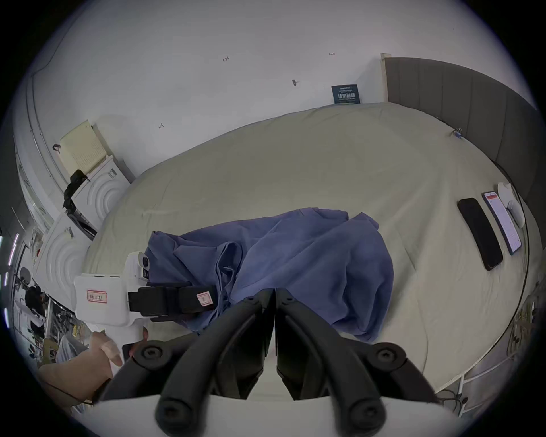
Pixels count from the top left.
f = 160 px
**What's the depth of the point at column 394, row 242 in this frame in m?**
0.188 m

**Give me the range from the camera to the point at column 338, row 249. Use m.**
0.154 m

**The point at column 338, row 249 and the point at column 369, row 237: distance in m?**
0.035 m

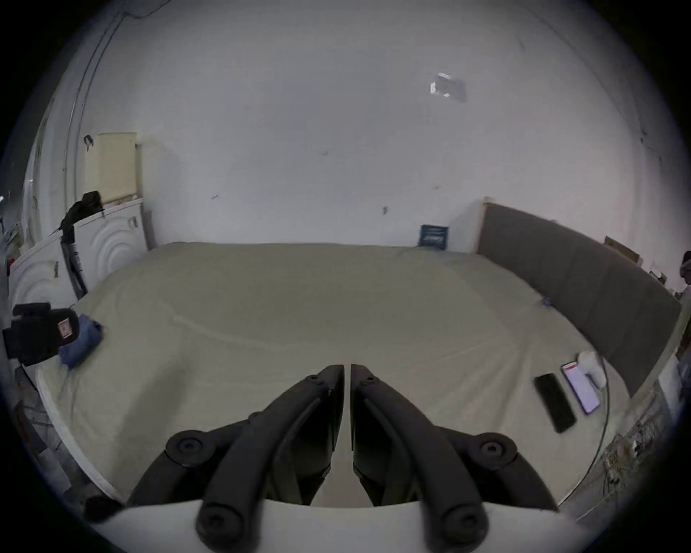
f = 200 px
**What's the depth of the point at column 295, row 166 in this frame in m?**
0.934 m

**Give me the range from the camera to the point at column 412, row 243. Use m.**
1.128 m

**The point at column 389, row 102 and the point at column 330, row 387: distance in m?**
1.202 m

